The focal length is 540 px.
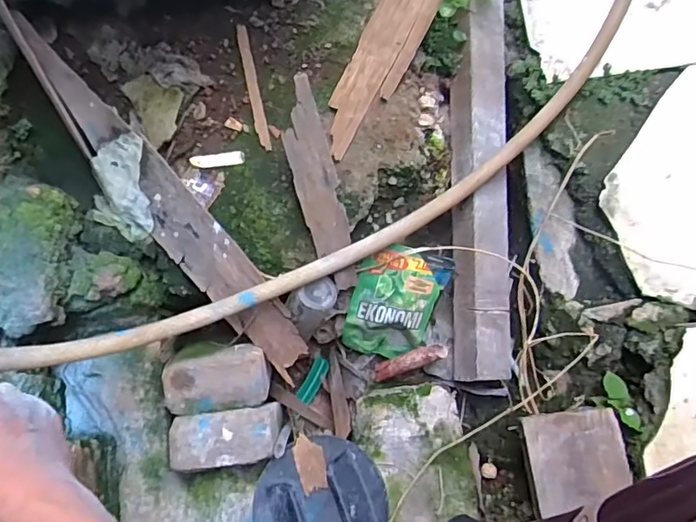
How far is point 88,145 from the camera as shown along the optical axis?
56.6 centimetres

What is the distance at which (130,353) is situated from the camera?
0.600 metres

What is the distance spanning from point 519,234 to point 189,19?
475 millimetres

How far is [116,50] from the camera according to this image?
611 mm

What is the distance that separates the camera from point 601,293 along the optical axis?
60.5cm

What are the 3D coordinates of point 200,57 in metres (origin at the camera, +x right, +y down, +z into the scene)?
(-0.170, -0.235, 0.618)

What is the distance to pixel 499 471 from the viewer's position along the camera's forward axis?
58.2 centimetres

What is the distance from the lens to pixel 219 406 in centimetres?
57.6

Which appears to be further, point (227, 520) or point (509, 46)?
point (509, 46)

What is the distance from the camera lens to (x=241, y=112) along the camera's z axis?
0.611 metres

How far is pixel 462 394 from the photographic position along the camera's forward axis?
0.631m

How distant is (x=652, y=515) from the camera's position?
0.740 ft

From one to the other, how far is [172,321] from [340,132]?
0.268 metres

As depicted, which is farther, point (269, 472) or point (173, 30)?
point (173, 30)

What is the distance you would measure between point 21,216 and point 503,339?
1.711ft

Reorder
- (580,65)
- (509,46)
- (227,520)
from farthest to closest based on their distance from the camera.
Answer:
(509,46) → (580,65) → (227,520)

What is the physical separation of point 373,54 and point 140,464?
0.518 metres

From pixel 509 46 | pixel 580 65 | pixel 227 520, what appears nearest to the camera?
pixel 227 520

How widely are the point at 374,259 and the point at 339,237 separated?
0.169 feet

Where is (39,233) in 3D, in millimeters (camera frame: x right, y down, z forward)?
(-300, -27, 520)

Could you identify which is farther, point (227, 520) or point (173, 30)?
point (173, 30)

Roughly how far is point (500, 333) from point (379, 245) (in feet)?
0.574

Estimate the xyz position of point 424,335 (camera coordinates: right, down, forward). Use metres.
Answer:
(0.092, 0.089, 0.646)
